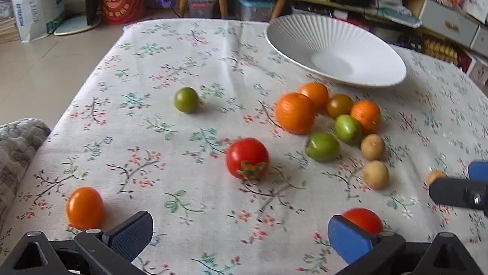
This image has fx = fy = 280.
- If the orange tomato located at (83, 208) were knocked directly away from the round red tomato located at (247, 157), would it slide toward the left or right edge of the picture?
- Left
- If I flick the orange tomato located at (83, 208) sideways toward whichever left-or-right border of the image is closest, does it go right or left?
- Left
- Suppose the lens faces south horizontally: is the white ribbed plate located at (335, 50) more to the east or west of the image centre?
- West
